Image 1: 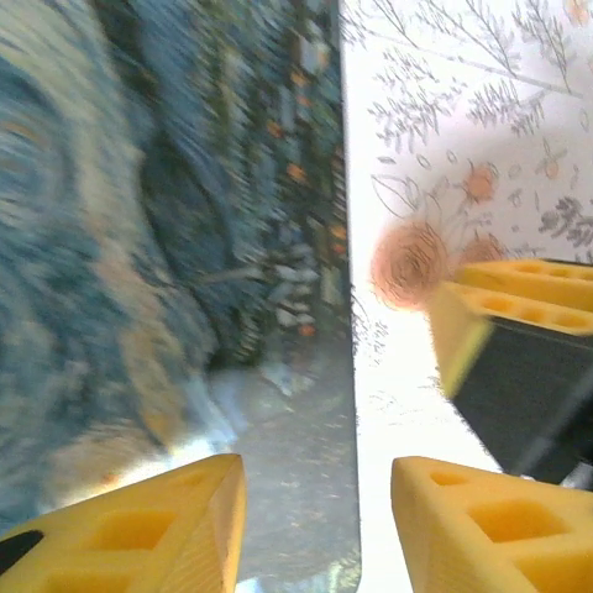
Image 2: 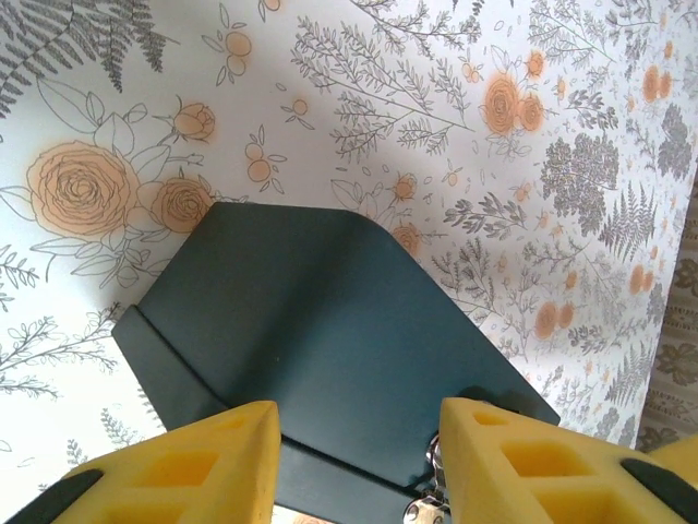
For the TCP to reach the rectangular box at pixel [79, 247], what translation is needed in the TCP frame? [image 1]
8.3 centimetres to the left, 1.9 centimetres up, 7.6 centimetres forward
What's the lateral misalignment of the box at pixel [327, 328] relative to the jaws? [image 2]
0.8 centimetres to the left
